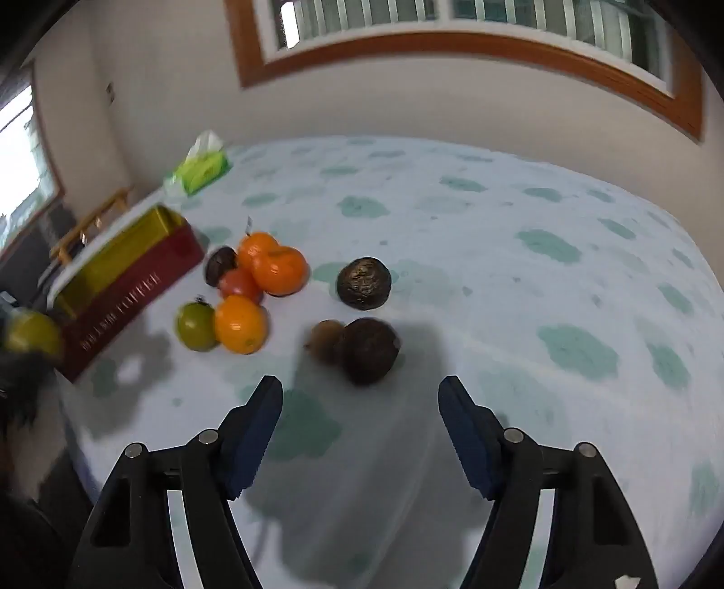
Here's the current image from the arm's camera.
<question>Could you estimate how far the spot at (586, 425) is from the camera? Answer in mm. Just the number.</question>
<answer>113</answer>
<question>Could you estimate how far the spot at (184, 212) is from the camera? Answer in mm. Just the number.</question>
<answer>396</answer>
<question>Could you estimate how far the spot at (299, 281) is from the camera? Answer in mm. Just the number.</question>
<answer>204</answer>
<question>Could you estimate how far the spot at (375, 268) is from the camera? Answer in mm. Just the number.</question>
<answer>187</answer>
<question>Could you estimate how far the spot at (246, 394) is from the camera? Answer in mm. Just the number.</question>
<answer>158</answer>
